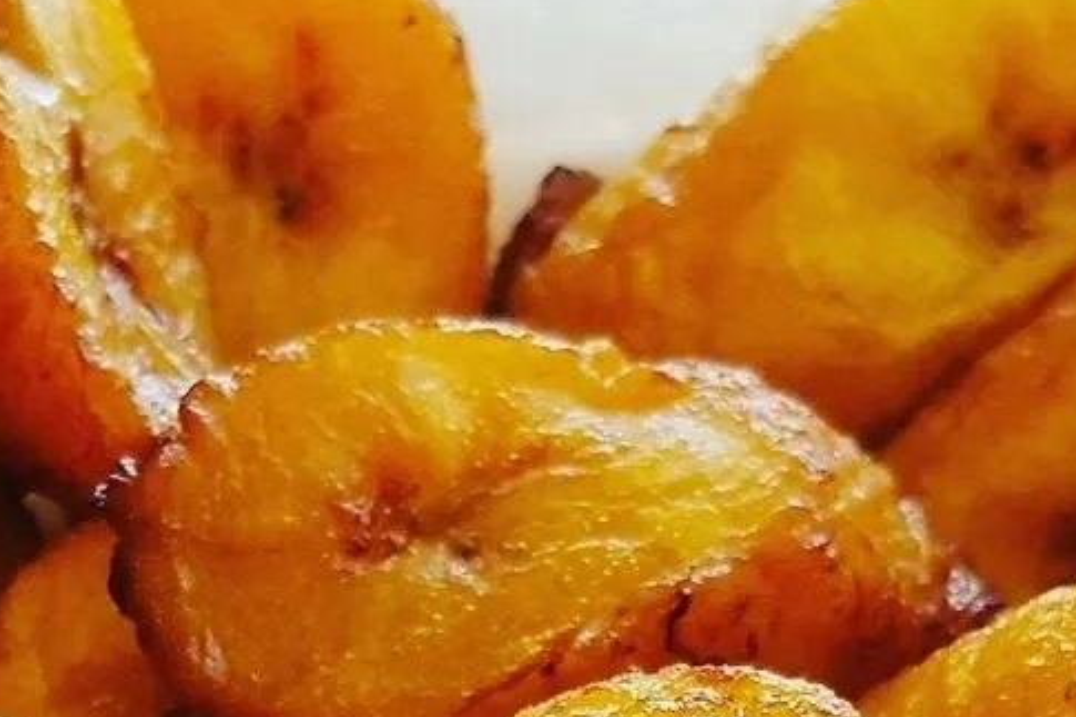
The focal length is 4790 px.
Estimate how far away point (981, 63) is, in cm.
33.1
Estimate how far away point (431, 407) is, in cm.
29.9
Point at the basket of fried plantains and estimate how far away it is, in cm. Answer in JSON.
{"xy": [415, 493], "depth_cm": 29.7}
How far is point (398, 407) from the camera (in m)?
0.298
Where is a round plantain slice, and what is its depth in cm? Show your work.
Pixel: (502, 536)
Opposite edges: (125, 542), (930, 529)
Apparent size = sqrt((930 - 125)^2 + (542 - 529)^2) = 805 px
Physical size ≈ 5.0 cm
Distance from the camera = focal length * physical size / apparent size = 4790 * 5.0 / 805 = 29.8 cm
